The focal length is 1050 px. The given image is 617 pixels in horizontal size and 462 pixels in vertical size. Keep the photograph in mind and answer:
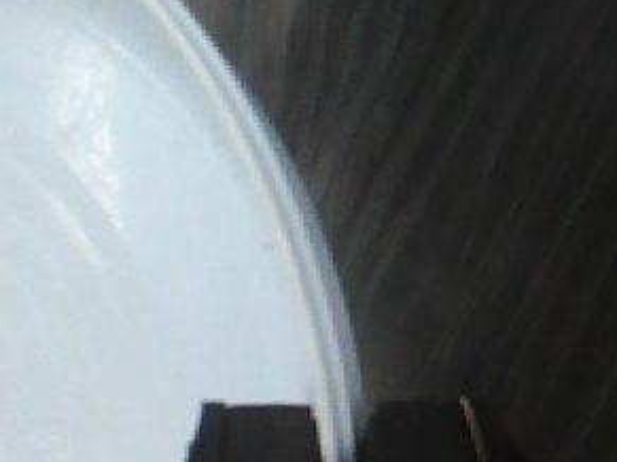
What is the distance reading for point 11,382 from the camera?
164mm

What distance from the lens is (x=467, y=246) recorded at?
0.244m

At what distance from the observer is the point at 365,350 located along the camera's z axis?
245mm

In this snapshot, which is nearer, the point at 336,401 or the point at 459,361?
the point at 336,401

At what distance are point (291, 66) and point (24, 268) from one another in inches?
4.54

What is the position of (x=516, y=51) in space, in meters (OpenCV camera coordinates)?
(0.050, -0.043, 0.253)

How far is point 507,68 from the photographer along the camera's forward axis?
0.829ft

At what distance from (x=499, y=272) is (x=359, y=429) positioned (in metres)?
0.136

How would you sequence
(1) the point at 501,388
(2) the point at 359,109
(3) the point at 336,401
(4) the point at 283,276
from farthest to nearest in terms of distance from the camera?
(2) the point at 359,109 > (1) the point at 501,388 > (4) the point at 283,276 > (3) the point at 336,401

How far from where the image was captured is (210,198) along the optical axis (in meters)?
0.147

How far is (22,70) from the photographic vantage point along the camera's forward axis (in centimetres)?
16.1

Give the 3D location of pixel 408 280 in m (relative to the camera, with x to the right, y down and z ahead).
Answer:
(0.023, 0.012, 0.244)

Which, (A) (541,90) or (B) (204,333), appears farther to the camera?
(A) (541,90)

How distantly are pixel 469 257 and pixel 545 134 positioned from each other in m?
0.035

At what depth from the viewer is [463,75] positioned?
0.254 metres

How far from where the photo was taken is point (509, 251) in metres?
0.242

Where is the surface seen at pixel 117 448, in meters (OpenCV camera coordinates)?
(-0.027, 0.031, 0.156)

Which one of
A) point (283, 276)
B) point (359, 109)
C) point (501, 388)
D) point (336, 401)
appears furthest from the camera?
point (359, 109)

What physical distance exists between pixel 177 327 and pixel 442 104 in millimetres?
121

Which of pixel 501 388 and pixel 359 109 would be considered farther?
pixel 359 109

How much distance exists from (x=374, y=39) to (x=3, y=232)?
0.123m

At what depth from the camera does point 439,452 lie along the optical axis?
10.5cm

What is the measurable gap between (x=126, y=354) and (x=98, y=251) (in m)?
0.016
